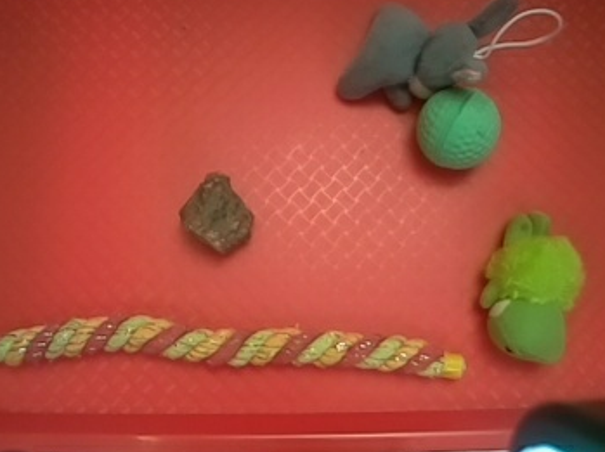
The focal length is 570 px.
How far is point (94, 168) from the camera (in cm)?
30.3
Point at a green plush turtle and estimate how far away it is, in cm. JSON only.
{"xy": [533, 290], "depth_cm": 27.1}
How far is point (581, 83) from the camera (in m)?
0.310
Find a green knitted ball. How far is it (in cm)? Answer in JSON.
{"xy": [458, 127], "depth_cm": 27.9}
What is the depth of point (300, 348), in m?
0.280
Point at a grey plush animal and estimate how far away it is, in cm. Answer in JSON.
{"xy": [420, 51], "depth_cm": 29.0}
